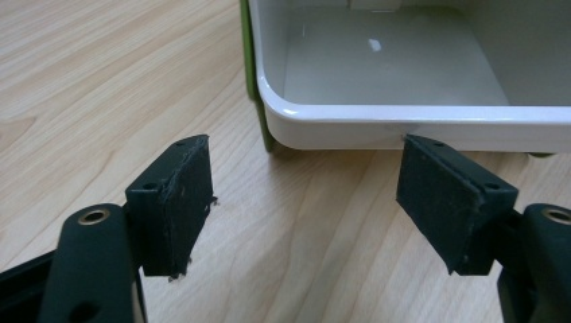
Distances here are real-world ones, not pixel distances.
line length the spot at (432, 163) to the spot at (353, 273): 6.6cm
closer one (the spot at (232, 90), the spot at (237, 237)): the spot at (237, 237)
sensor-to-spot at (54, 97) distance: 18.7cm
closer: the spot at (230, 90) or the spot at (353, 273): the spot at (353, 273)
which farther the spot at (193, 82) or the spot at (432, 163): the spot at (193, 82)
